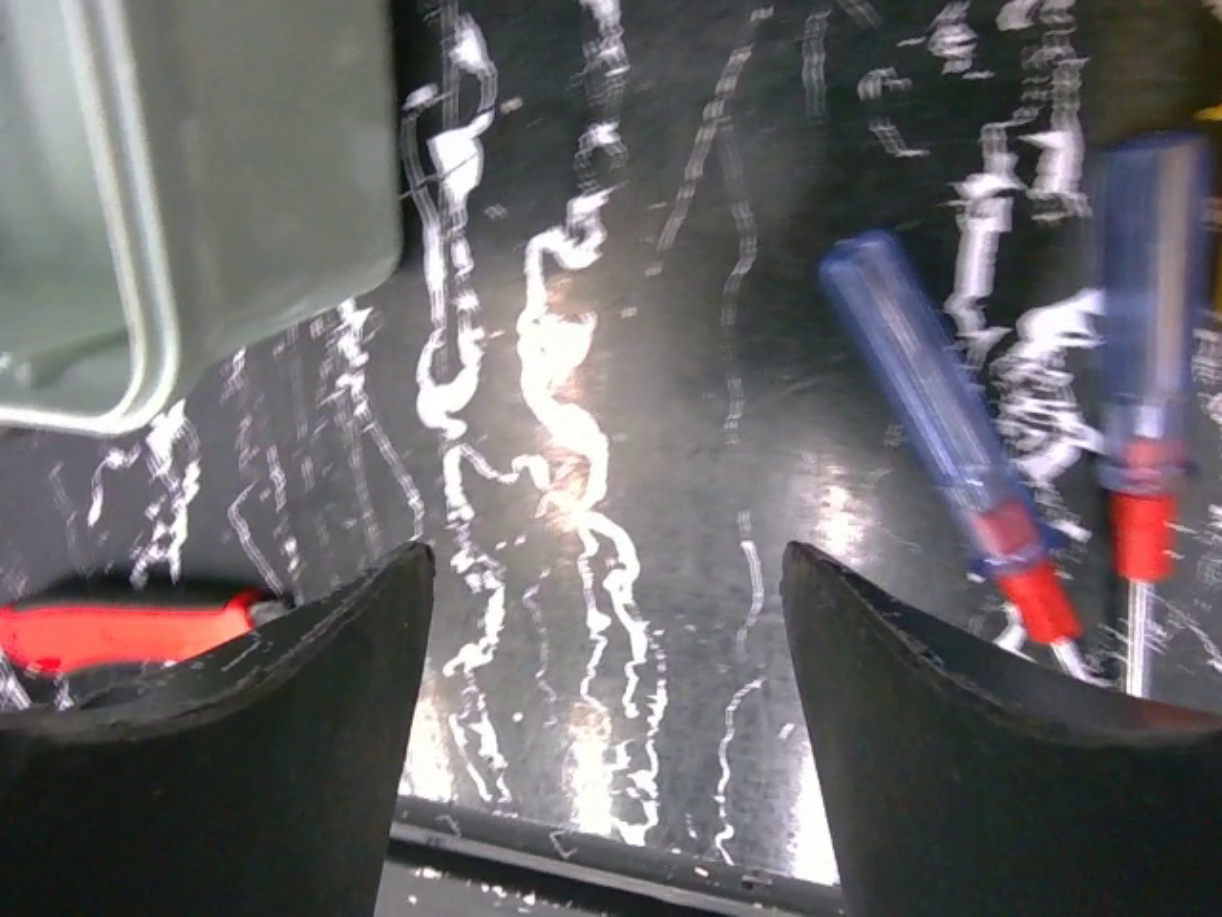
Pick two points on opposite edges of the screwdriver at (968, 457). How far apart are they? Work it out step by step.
Physical size ~ 1.8 cm
Endpoints: (932, 477), (998, 442)
Size in pixels = sqrt((998 - 932)**2 + (477 - 442)**2) = 75 px
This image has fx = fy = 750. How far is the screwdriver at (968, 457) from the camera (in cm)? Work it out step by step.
Distance from the camera = focal length * physical size / size in pixels = 750 * 1.8 / 75 = 18.0 cm
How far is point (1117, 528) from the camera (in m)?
0.200
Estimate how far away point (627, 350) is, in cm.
22.5
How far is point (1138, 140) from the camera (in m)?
0.170
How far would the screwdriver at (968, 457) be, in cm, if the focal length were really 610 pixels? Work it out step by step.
Distance from the camera = focal length * physical size / size in pixels = 610 * 1.8 / 75 = 14.6 cm
